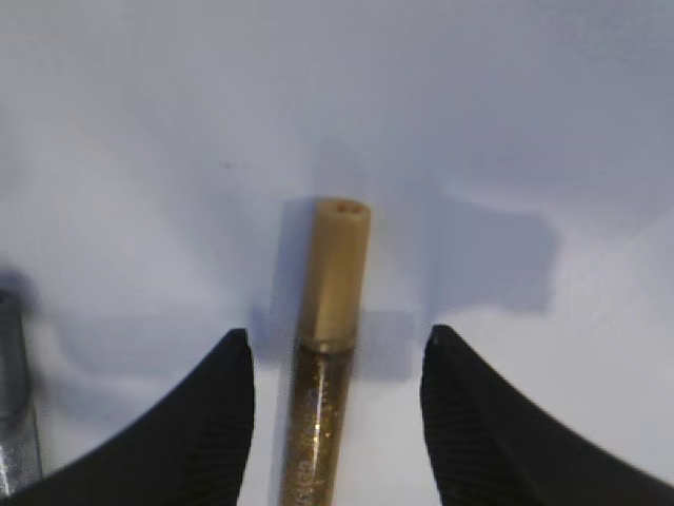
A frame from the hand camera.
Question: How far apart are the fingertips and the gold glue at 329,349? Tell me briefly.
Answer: The gap from the gripper tips to the gold glue at 329,349 is around 0.6 cm.

